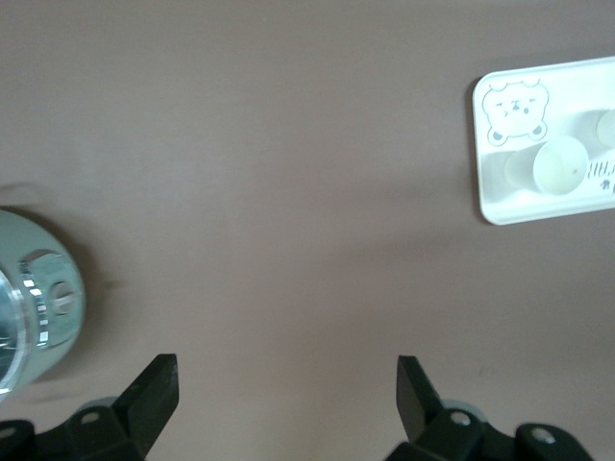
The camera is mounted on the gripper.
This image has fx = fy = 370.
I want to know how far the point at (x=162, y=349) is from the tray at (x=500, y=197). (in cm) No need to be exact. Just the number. 56
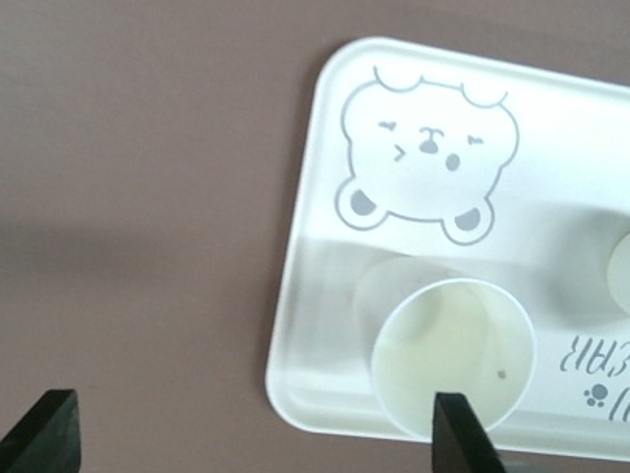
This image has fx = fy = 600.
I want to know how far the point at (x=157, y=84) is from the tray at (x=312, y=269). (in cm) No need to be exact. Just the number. 13
